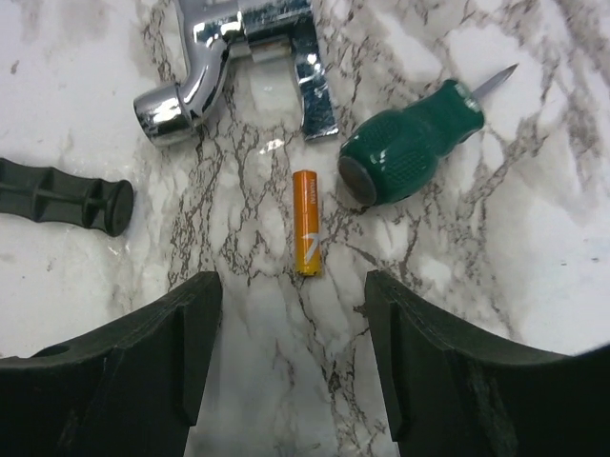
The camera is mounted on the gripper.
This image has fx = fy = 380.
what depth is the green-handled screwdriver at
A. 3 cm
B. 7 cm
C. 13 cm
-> C
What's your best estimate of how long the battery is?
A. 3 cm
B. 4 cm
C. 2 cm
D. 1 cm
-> B
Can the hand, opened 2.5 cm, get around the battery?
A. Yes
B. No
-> A
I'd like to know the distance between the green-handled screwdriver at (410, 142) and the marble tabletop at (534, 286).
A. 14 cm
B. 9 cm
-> B
